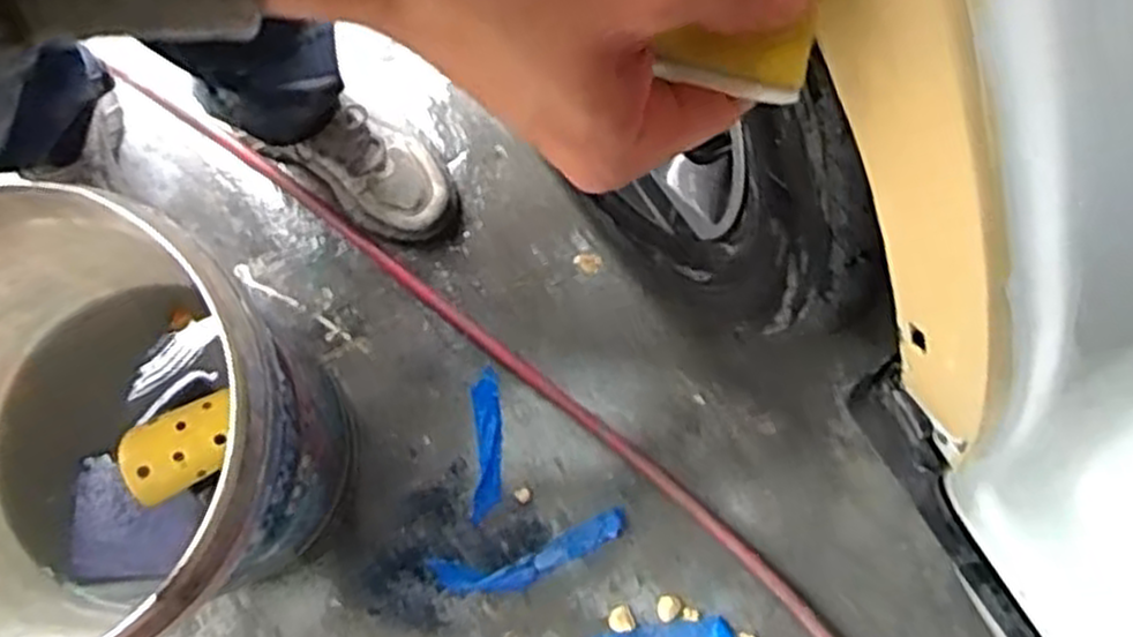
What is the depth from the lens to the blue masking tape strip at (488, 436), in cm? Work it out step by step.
Opposite edges: (487, 366), (486, 516)
Physical size across the line of sight: about 14.7 cm
Size in the image = sqrt((487 - 486)^2 + (516 - 366)^2) = 150 px
Focal length: about 890 px
Depth = focal length * physical size / size in the image = 890 * 14.7 / 150 = 87.2 cm
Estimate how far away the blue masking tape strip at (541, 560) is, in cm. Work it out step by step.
Opposite edges: (431, 577), (626, 523)
Physical size across the line of sight: about 19.2 cm
Size in the image = sqrt((626 - 431)^2 + (577 - 523)^2) = 202 px
Depth = focal length * physical size / size in the image = 890 * 19.2 / 202 = 84.6 cm
